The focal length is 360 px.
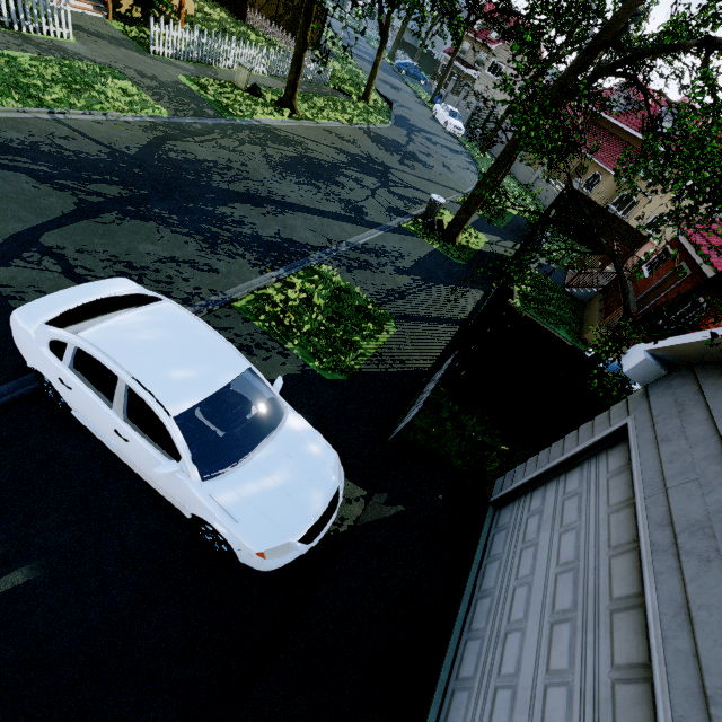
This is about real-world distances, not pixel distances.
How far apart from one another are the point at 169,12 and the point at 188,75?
18.3 feet

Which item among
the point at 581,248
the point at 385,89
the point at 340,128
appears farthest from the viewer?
the point at 385,89

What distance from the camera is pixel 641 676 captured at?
2387 mm

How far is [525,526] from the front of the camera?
15.5 feet

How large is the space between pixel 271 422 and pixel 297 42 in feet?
56.0

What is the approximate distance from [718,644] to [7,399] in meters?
6.98

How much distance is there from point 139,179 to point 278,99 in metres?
10.7

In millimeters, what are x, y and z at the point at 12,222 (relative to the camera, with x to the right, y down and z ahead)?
(-6052, -2403, 6277)

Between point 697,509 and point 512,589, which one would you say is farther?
point 512,589

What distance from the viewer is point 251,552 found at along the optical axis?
3.79 m

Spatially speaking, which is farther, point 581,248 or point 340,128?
point 581,248

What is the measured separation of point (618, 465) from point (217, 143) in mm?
13259

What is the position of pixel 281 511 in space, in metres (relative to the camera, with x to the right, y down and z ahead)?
(-0.89, 1.68, 4.03)

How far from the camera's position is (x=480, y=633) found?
13.2ft

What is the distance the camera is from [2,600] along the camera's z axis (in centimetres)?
338

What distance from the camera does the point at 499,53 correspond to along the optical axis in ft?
135

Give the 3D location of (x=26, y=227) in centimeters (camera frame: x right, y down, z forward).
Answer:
(-587, -235, 634)

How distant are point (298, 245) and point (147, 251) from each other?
3673mm

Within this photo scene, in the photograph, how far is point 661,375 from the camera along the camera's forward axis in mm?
4191

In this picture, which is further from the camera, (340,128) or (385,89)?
(385,89)

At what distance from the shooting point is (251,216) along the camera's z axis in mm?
9578

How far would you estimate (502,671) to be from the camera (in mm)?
3395

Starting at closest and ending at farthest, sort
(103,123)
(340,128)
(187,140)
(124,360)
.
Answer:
1. (124,360)
2. (103,123)
3. (187,140)
4. (340,128)
